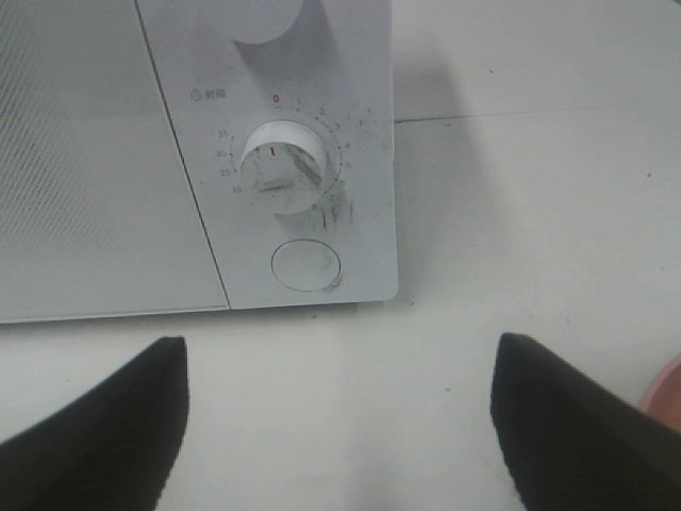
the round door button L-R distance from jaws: left by 1.6 cm
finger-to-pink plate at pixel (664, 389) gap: 16.9 cm
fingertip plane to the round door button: 14.8 cm
